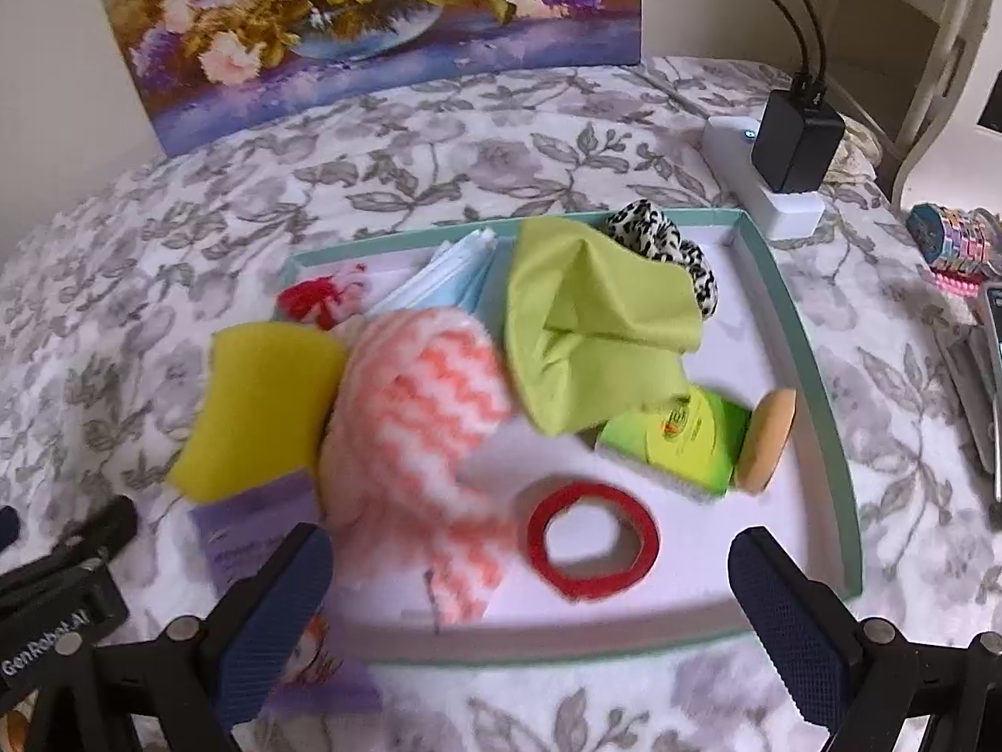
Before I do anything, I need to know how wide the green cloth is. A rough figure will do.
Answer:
Approx. 8 cm.
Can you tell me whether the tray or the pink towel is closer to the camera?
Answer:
The pink towel.
